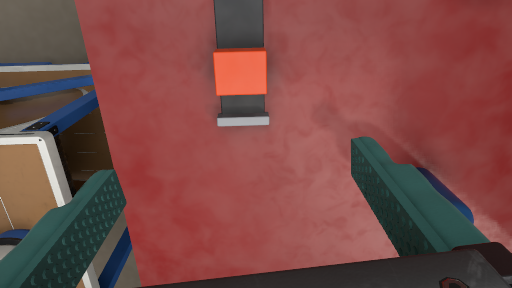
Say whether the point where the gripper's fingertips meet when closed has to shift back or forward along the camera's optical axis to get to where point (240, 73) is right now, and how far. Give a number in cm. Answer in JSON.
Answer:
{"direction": "forward", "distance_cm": 19.4}

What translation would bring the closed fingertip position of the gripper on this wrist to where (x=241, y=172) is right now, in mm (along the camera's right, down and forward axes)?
(-10, 26, 287)

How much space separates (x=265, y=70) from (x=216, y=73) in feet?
0.18

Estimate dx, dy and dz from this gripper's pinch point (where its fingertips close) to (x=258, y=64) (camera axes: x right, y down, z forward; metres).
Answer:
(0.013, -0.100, 0.190)

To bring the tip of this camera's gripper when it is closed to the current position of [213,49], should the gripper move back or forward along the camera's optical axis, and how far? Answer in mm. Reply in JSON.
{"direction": "forward", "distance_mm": 219}

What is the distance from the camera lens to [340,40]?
0.37 meters

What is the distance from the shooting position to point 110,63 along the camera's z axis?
1.231 ft

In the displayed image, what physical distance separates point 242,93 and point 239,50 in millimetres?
46

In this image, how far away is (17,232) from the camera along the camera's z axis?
65.1 cm

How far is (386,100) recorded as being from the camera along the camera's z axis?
1.317ft

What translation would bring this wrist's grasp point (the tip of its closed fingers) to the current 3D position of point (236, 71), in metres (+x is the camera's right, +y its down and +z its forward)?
(-0.011, -0.093, 0.193)

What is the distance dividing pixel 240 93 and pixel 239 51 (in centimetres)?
4.6

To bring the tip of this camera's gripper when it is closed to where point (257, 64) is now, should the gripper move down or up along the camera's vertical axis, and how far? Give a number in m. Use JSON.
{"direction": "up", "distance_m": 0.100}

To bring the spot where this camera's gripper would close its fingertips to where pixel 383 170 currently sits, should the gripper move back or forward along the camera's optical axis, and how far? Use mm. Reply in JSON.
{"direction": "back", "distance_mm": 35}

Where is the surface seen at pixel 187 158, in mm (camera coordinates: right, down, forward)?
(-93, 20, 429)

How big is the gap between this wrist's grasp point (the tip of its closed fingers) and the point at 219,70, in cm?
21.6

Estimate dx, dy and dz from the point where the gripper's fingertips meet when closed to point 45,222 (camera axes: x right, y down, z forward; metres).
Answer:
(-0.065, 0.015, -0.038)

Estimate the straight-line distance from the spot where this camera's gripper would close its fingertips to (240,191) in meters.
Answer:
0.30

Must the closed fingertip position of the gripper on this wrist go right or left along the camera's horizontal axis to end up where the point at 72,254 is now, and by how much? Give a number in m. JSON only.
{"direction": "left", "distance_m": 0.054}

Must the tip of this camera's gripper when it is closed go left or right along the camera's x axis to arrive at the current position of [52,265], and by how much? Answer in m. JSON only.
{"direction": "left", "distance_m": 0.055}
